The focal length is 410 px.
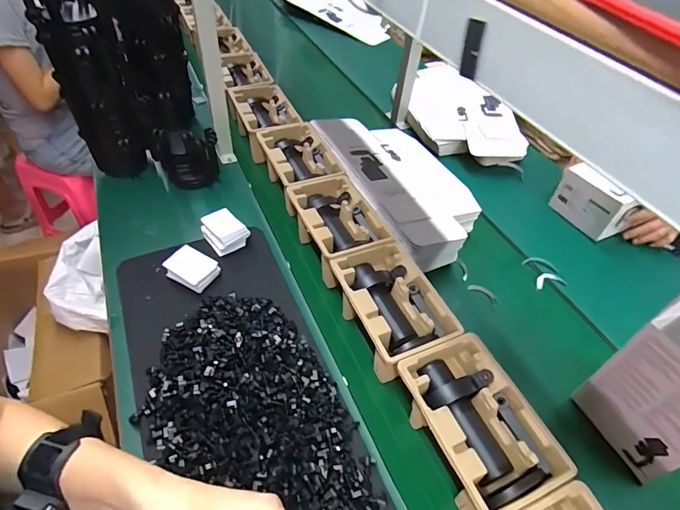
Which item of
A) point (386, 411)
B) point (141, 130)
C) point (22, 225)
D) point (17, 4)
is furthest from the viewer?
point (22, 225)

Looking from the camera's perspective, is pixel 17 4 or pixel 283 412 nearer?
pixel 283 412

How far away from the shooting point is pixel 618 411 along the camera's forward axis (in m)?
0.624

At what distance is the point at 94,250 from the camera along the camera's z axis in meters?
1.221

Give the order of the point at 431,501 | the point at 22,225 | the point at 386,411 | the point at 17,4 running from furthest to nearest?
the point at 22,225, the point at 17,4, the point at 386,411, the point at 431,501

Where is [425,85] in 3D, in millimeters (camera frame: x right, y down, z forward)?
(270, -536, 1292)

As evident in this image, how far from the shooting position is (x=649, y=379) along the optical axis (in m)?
0.571

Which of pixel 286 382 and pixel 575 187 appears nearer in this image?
pixel 286 382

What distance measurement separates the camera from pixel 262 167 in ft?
3.676

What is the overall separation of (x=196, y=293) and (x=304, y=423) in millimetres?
334

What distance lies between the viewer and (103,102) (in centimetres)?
87.6

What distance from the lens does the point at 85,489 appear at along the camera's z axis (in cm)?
29.0

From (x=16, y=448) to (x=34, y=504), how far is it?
49mm

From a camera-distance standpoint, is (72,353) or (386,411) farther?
(72,353)

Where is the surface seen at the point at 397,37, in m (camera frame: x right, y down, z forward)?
(0.265, -0.998, 1.870)

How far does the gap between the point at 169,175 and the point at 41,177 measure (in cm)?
86.0

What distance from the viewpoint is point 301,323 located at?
2.466ft

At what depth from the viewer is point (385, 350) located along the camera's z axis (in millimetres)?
631

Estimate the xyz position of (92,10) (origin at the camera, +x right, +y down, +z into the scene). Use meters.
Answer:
(-0.497, -0.491, 0.811)

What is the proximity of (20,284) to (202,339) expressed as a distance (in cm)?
104.4

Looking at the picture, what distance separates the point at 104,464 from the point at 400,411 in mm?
480

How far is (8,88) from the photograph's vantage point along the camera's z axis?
1170 millimetres

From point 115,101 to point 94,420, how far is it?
2.600ft
